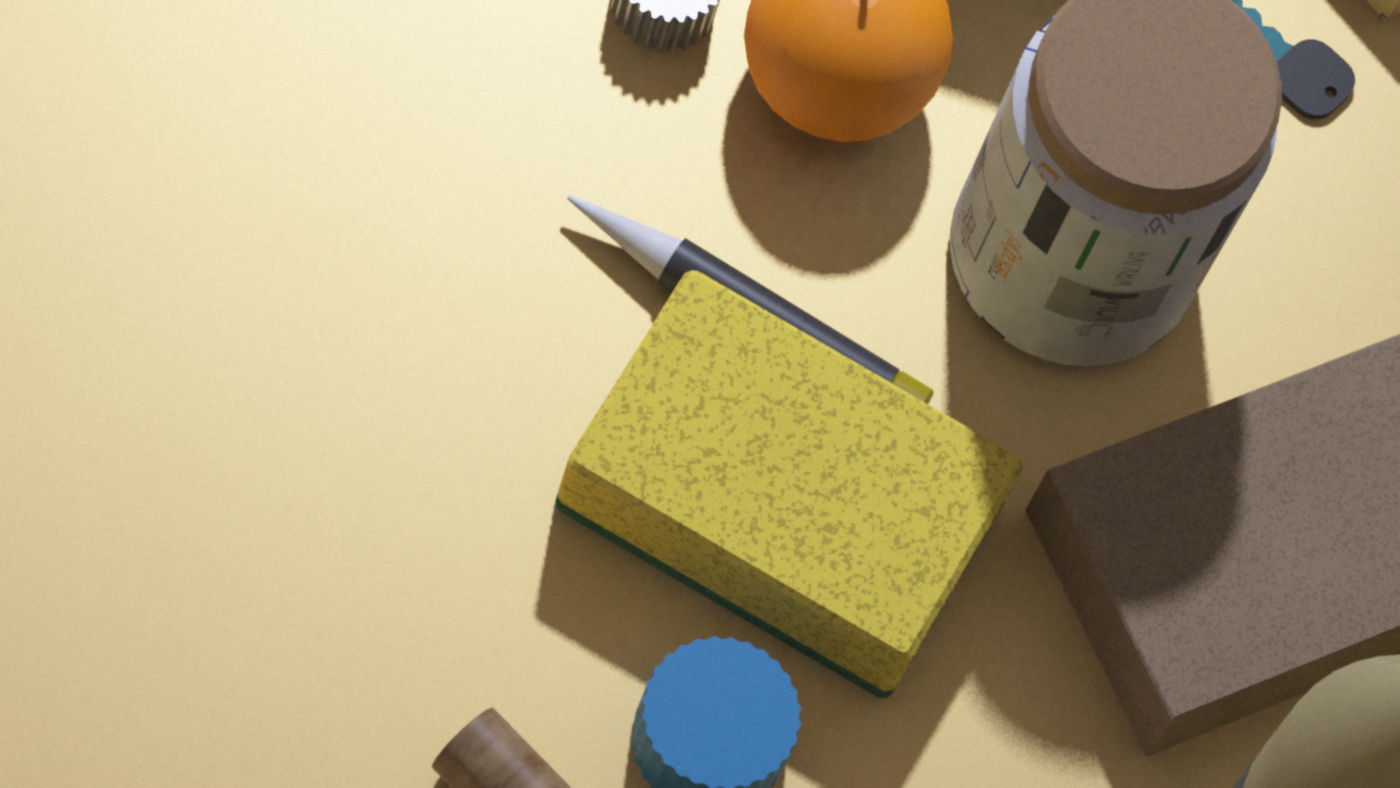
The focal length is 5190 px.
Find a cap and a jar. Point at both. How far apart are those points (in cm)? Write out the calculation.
Cap: at (716, 718), depth ≈ 148.7 cm
Jar: at (1115, 174), depth ≈ 145.9 cm
Gap in the image plane ≈ 19.1 cm
Depth gap = 148.7 − 145.9 = 2.8 cm
Distance = √(gap in the image plane² + depth gap²) = √(19.1² + 2.8²) = 19.3 cm
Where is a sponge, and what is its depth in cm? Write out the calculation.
Pixel: (786, 483)
Opposite edges: (616, 383), (957, 582)
Apparent size = √((957 − 616)² + (582 − 383)²) = 395 px
Real size ≈ 11.5 cm
Distance = focal length × real size ÷ apparent size = 5190 × 11.5 ÷ 395 = 151.1 cm
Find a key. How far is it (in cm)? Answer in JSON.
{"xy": [1307, 71], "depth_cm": 161.8}
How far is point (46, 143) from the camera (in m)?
1.553
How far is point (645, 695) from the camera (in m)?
1.486
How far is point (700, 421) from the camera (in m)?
1.509
